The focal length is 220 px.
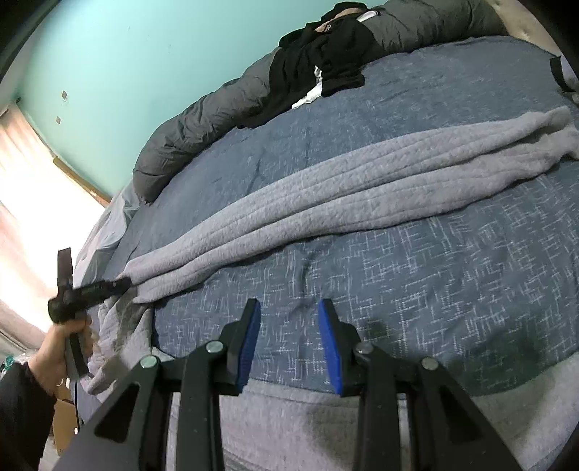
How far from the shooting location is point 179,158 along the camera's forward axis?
79.3cm

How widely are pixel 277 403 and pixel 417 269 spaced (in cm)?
13.9

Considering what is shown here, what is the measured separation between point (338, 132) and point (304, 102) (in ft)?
0.936

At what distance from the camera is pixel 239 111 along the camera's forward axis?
25.83 inches

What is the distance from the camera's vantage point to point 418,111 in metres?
0.237

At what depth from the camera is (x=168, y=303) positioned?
0.304 meters

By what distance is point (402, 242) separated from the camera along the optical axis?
0.161m

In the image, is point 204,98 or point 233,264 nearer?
point 233,264

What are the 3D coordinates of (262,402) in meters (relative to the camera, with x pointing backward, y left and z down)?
(-0.132, 0.019, 0.111)

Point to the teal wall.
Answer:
[145,54]

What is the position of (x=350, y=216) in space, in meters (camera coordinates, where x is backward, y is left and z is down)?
(-0.193, -0.055, -0.028)

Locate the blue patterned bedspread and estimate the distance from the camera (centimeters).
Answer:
(416, 290), 13.6 centimeters

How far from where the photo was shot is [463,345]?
0.323 ft

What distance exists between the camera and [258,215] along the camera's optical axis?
23.8 cm

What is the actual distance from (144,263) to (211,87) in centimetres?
100.8

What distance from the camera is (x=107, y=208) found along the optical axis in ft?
3.969

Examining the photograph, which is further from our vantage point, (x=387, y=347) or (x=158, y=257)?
(x=158, y=257)

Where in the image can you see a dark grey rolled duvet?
(203,127)

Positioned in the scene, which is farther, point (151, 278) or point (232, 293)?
point (151, 278)

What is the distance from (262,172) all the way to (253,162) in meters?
0.073
